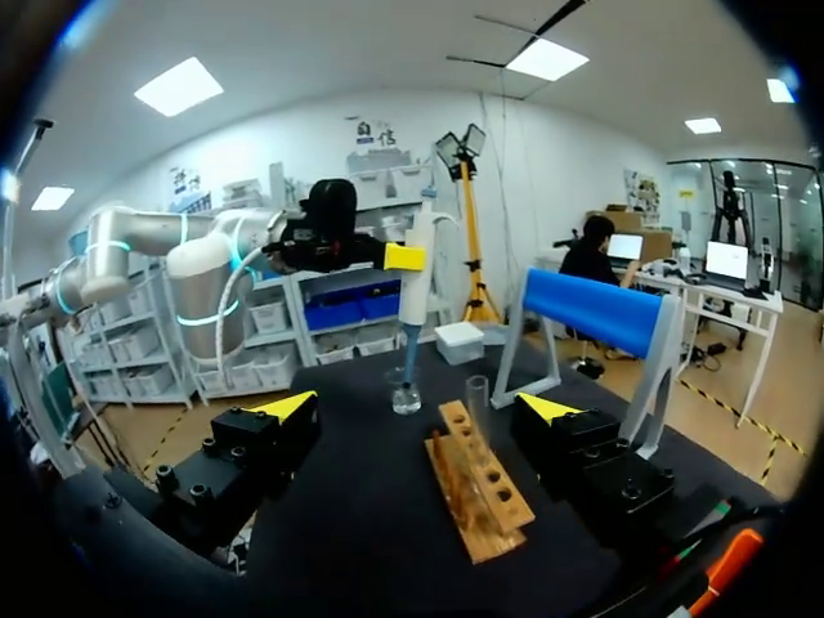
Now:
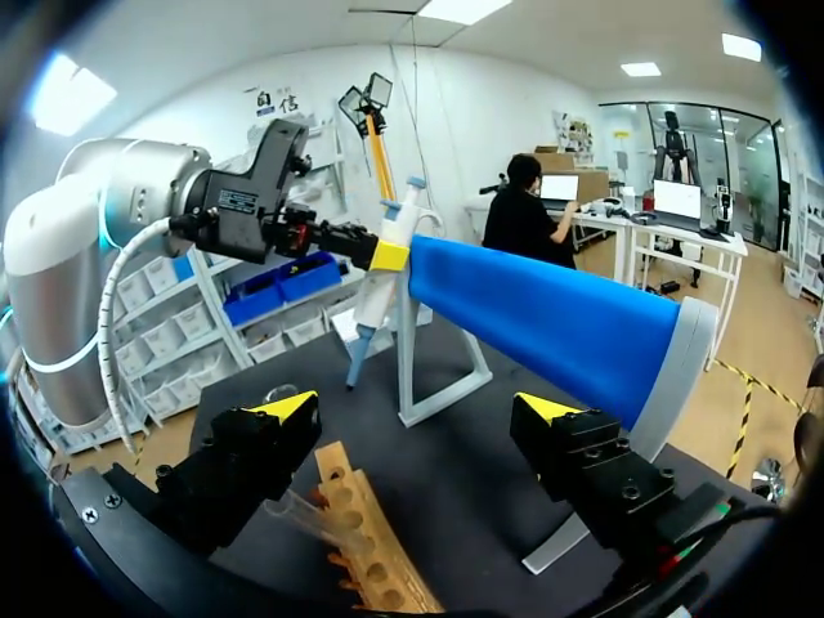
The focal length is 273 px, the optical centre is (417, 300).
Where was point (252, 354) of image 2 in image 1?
[320, 359]
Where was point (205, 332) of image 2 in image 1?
[278, 330]
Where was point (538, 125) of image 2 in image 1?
[610, 183]
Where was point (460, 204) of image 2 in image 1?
[535, 255]
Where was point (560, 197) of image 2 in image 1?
[625, 256]
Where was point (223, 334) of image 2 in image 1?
[297, 335]
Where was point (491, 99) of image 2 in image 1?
[568, 155]
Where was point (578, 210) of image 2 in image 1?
[639, 269]
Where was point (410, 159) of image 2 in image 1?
[494, 206]
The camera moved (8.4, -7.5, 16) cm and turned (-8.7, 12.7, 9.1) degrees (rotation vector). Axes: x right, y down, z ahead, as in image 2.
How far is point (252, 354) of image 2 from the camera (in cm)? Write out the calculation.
In image 1: (320, 359)
Lens distortion: too large to triangulate
Depth ~ 168.5 cm
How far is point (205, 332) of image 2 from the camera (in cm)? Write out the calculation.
In image 1: (278, 330)
Lens distortion: too large to triangulate
Depth ~ 151.8 cm
